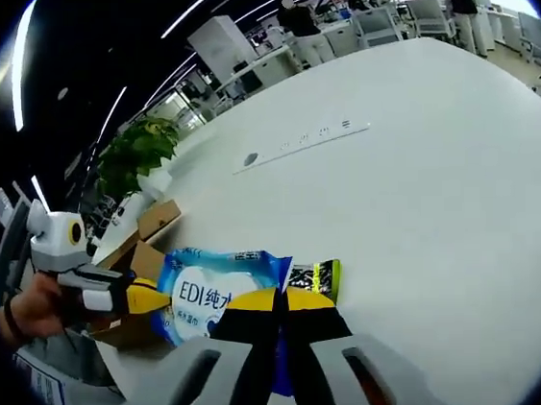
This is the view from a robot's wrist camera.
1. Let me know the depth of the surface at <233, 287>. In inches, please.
Depth: 5.6 in.
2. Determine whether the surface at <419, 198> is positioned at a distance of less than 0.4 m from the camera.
yes
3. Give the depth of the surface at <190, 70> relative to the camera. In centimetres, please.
Maybe 462.7 cm.
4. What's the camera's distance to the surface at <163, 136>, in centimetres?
Looks like 59.7 cm.
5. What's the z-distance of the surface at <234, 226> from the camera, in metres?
About 0.316 m.
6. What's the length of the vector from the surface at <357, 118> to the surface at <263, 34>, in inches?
I'd say 232.9 in.
